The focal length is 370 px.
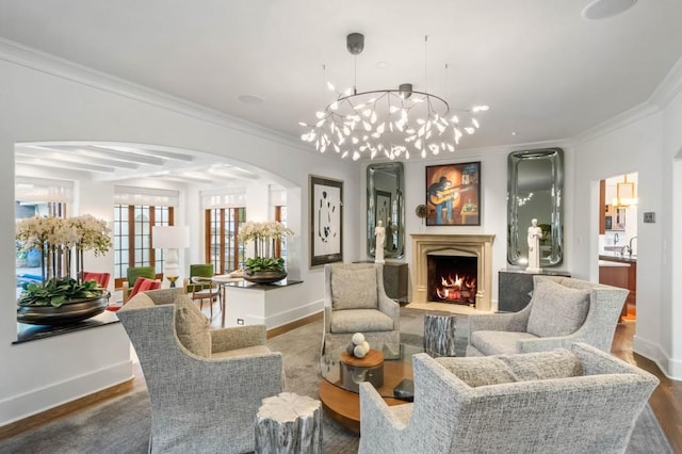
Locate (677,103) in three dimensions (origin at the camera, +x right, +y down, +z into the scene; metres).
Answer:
(3.07, -1.12, 3.38)

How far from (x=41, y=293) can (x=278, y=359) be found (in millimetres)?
2149

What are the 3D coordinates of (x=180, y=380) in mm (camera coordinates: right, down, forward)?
(-941, 904, 2170)

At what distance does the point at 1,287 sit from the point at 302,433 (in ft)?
8.14

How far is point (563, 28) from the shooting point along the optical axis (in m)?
2.40

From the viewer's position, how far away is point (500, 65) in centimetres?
297

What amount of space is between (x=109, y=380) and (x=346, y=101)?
340cm

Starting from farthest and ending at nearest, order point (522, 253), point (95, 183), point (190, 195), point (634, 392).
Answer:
point (190, 195)
point (95, 183)
point (522, 253)
point (634, 392)

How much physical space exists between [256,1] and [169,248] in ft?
13.5

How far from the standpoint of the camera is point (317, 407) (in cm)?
190

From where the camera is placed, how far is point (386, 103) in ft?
12.8

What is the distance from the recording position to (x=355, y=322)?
377 centimetres

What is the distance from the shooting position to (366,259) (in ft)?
23.9

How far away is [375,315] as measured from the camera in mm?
3887

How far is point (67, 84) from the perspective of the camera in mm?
3012

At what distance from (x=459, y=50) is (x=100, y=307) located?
3.63 metres

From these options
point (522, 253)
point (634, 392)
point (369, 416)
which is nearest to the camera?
point (634, 392)

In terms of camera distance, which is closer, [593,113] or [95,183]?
[593,113]

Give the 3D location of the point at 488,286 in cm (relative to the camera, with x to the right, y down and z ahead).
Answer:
(244, 98, 610)

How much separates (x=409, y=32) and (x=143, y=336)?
2.50 m

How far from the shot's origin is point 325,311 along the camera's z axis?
395 centimetres

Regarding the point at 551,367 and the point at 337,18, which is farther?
the point at 337,18

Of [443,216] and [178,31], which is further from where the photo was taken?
[443,216]
